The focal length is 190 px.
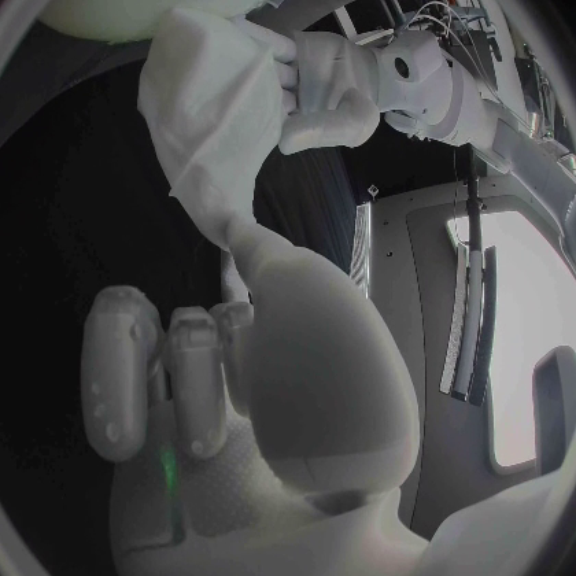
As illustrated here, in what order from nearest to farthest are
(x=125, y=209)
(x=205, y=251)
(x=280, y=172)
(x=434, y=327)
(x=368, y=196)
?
(x=125, y=209)
(x=205, y=251)
(x=280, y=172)
(x=434, y=327)
(x=368, y=196)

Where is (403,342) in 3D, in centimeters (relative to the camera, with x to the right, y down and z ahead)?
(104.7, 38.1, 146.0)

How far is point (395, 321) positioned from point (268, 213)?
4.800 ft

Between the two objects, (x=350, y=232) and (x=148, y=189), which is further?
(x=350, y=232)

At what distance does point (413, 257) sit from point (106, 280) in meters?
2.469

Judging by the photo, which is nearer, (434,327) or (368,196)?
(434,327)

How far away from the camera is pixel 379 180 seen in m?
2.603

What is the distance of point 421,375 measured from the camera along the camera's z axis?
3.991 feet

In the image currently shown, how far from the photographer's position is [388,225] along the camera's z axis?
2.373 m

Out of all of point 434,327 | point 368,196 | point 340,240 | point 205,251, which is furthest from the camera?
point 368,196

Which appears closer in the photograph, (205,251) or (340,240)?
(205,251)

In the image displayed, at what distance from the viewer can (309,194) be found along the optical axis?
4.335 ft

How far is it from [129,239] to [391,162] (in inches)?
124.65

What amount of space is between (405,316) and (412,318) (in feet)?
0.239

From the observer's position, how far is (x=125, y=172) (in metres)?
0.336

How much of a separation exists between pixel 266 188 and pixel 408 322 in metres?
1.548

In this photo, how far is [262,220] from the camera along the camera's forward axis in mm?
845

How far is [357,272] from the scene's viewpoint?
217.1cm

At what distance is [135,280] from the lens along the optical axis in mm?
379

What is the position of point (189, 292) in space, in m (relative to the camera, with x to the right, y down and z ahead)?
(-0.310, 0.012, 0.530)

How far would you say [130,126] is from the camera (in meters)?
0.328

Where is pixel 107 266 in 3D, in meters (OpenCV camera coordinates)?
(-0.441, -0.044, 0.314)

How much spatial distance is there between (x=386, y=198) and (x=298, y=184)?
230.5cm
